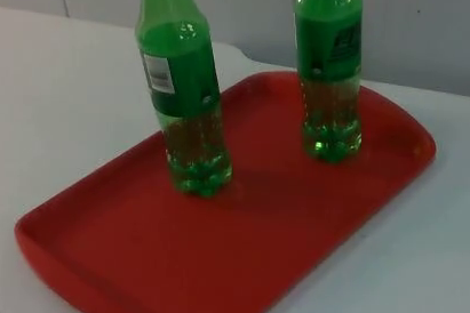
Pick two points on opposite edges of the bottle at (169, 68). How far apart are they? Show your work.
Actual span ≈ 5.8 cm
Opposite edges: (145, 72), (213, 61)
Span in the image = √((213 − 145)² + (72 − 61)²) = 69 px
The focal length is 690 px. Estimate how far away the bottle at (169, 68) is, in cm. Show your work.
Distance = focal length × actual span ÷ span in the image = 690 × 5.8 ÷ 69 = 58.0 cm
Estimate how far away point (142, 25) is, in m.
0.570
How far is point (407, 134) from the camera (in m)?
0.705
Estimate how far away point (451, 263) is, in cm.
59.7
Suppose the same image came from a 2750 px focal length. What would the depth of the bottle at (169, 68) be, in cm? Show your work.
Distance = focal length × actual span ÷ span in the image = 2750 × 5.8 ÷ 69 = 231.2 cm
